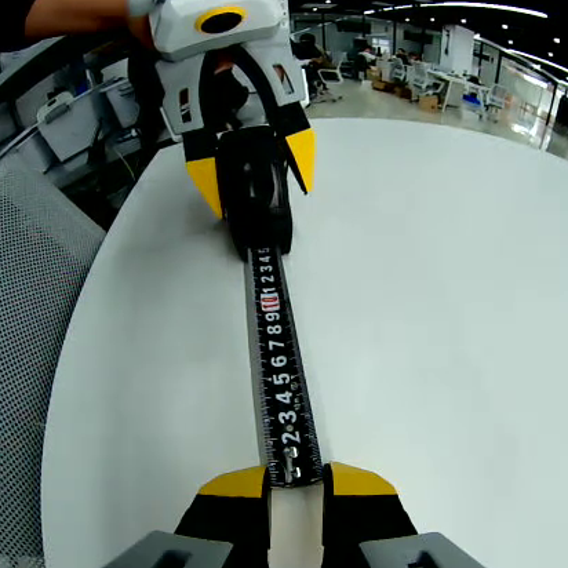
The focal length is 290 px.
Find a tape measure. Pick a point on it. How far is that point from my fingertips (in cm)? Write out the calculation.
Where the fingertips would meet: at (309, 453), depth ≈ 12.5 cm
Tape measure: at (287, 429), depth ≈ 12.6 cm
Forward = object depth − fingertip depth = 12.6 − 12.5 = 0.1 cm
Right of the fingertips ≈ -1.0 cm
Down from the fingertips ≈ -1.3 cm
Total distance = √(forward² + right² + down²) = √(0.1² + (-1.0)² + (-1.3)²) = 1.6 cm
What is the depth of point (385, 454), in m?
0.125
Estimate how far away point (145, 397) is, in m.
0.147
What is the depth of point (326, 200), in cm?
24.3
